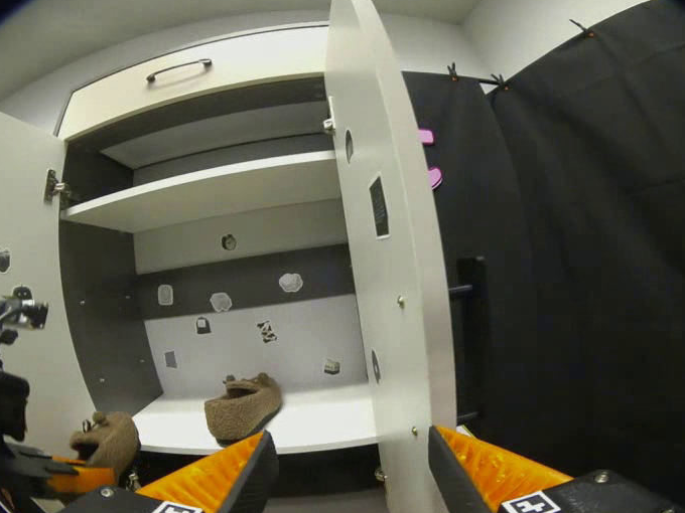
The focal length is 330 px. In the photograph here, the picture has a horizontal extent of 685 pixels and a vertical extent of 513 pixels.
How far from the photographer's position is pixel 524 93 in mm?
851

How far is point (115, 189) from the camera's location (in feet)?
1.899

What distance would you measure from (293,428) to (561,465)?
2.977ft

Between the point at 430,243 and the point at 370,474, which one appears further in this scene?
the point at 370,474

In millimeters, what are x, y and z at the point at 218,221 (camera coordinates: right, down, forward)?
(-284, -94, 694)

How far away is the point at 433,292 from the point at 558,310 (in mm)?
883

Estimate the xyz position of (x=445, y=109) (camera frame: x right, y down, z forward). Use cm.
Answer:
(32.8, -54.7, 90.1)

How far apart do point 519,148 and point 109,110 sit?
3.663 ft

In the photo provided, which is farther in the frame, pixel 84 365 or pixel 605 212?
pixel 605 212

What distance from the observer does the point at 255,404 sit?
0.447m

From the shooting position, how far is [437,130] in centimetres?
88.2

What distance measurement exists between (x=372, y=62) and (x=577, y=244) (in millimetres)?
857

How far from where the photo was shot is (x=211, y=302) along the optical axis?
0.676m

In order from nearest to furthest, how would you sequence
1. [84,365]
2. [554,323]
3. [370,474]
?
[84,365]
[370,474]
[554,323]

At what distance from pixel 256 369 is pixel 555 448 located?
0.962 m

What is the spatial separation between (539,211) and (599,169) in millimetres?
263

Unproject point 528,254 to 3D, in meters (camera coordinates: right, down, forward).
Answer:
(0.553, -0.015, 0.845)

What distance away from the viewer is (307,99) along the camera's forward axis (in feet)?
1.668

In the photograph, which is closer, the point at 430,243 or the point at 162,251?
the point at 430,243

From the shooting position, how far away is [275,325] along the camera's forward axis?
685 mm

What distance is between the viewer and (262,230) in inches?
27.63

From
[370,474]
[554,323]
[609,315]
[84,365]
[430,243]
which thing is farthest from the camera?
[554,323]

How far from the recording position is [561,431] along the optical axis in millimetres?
677
